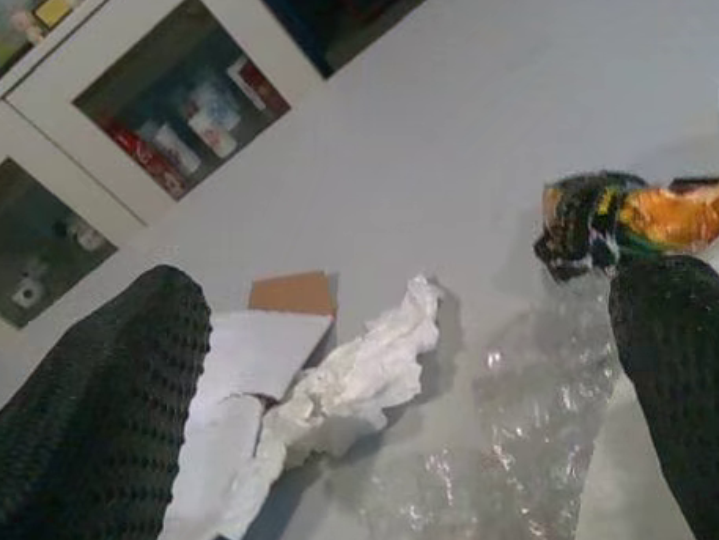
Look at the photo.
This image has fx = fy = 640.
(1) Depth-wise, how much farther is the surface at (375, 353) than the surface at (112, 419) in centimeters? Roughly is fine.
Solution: About 18 centimeters.
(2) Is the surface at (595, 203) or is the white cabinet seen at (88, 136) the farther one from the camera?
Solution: The white cabinet seen at (88, 136).
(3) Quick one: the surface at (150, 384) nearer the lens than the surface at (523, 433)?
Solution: Yes.
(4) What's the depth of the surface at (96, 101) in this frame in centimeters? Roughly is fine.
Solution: About 99 centimeters.
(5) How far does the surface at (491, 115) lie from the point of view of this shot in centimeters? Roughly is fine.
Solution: About 35 centimeters.
